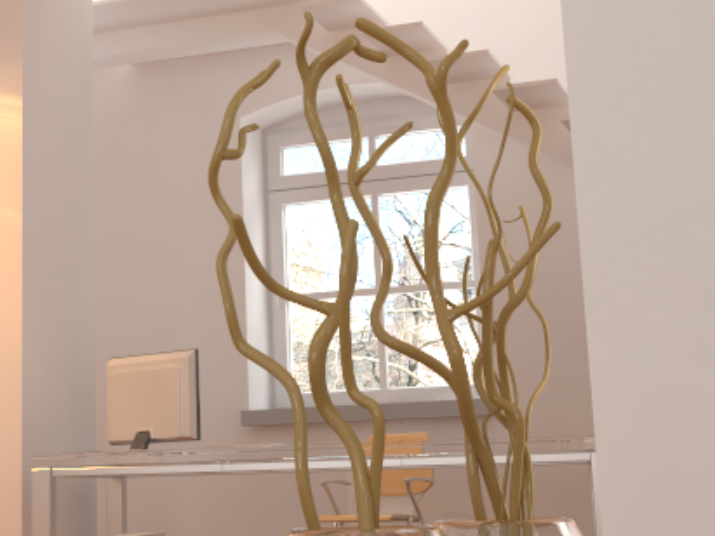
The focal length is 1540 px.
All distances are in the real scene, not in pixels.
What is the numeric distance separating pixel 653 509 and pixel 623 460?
0.05 metres

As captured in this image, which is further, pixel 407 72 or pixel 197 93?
pixel 197 93

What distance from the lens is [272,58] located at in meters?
8.56

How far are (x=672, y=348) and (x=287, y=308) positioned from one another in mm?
7362

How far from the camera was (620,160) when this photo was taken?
1433 millimetres

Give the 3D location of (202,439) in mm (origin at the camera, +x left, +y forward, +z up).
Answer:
(842, 8423, -926)

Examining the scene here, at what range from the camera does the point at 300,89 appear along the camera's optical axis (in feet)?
27.9

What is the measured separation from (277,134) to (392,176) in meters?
0.74

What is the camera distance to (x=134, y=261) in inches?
342

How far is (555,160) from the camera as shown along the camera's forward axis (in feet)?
24.7

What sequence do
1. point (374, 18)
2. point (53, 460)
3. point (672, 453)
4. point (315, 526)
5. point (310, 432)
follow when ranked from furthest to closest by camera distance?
point (310, 432) > point (374, 18) > point (53, 460) > point (315, 526) > point (672, 453)

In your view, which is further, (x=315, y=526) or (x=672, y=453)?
(x=315, y=526)

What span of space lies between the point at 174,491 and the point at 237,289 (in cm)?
114

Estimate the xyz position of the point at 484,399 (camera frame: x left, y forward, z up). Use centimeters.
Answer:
(-14, 177, -15)

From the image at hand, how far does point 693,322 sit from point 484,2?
6.99 metres

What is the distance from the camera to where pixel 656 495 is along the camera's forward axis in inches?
54.8

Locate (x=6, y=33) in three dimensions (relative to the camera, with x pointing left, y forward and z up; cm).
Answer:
(160, 688, 106)

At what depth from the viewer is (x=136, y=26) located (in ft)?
26.5

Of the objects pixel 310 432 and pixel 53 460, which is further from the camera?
pixel 310 432

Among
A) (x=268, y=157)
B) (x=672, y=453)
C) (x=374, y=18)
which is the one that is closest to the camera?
(x=672, y=453)

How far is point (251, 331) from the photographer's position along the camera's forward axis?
848cm

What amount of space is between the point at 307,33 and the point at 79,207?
581 cm

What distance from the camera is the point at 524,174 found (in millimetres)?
8049
